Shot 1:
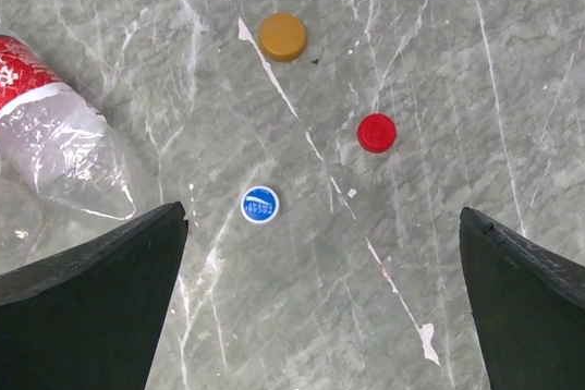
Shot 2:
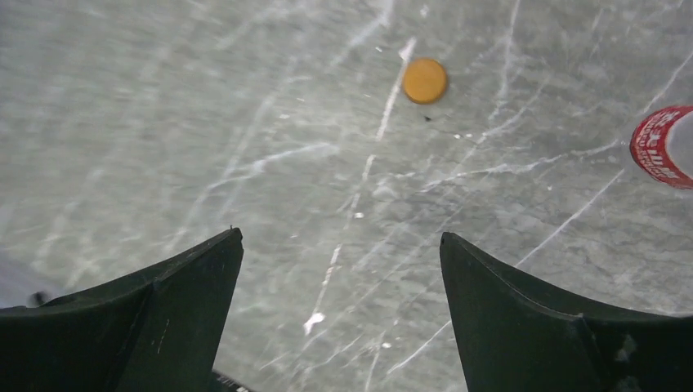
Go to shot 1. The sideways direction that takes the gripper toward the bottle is left.
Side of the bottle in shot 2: right.
